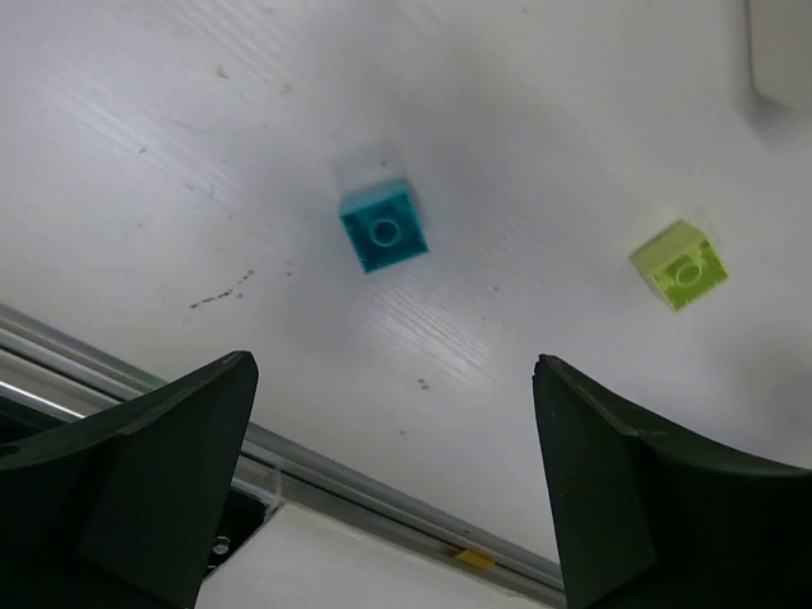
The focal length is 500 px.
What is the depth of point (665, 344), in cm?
29.6
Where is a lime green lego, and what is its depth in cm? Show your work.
Location: (680, 265)
Edge pixels: (660, 235), (701, 296)
Span in the image = √((701 - 660)² + (296 - 235)²) = 73 px
Physical span ≈ 3.8 cm
Distance from the camera = focal length × physical span / span in the image = 500 × 3.8 / 73 = 26.0 cm
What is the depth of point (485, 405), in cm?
30.9
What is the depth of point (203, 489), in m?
0.115
